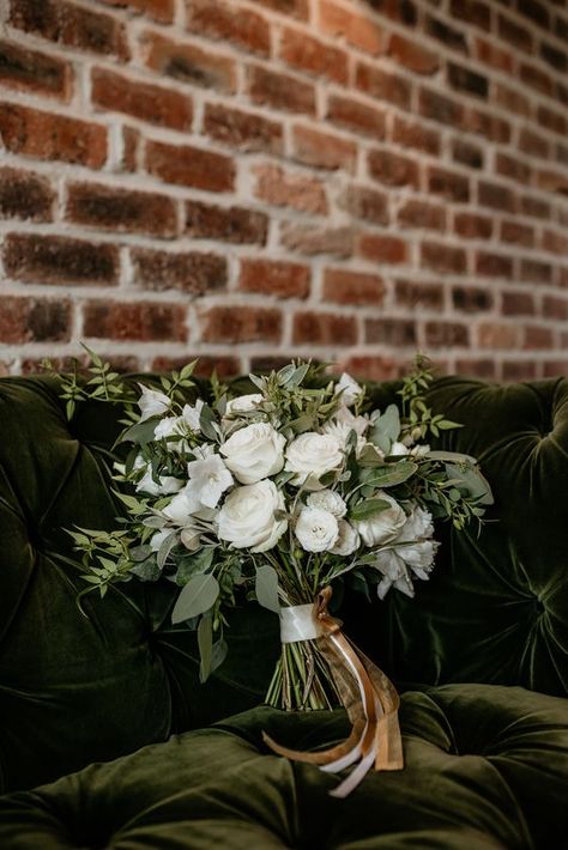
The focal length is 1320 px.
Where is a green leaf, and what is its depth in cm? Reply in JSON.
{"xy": [195, 597], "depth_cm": 143.0}
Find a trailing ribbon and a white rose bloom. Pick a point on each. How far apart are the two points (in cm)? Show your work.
Trailing ribbon: at (358, 706), depth: about 145.6 cm
White rose bloom: at (252, 516), depth: about 141.1 cm
Offset in the image plane: about 24.3 cm
Depth offset = 145.6 - 141.1 = 4.5 cm
Straight-line distance = sqrt(offset in the image plane^2 + depth offset^2) = sqrt(24.3^2 + 4.5^2) = 24.7 cm
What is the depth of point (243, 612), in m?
1.651
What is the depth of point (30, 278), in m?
1.840
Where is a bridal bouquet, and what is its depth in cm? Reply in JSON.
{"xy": [282, 521], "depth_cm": 143.1}
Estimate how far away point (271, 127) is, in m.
2.175
